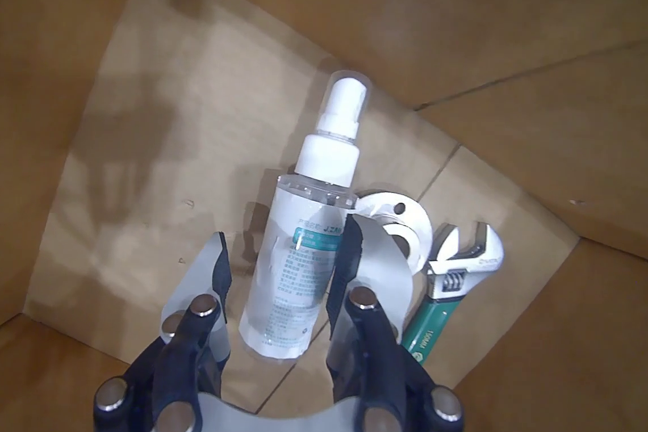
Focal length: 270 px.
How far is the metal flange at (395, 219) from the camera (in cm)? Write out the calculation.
True span ≈ 4.9 cm
Endpoints: (367, 191), (429, 253)
Span in pixels = sqrt((429 - 367)^2 + (253 - 191)^2) = 88 px
Depth = focal length * true span / span in pixels = 270 * 4.9 / 88 = 15.0 cm
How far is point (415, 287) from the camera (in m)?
0.167
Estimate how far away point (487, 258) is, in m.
0.149
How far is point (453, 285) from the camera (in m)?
0.154
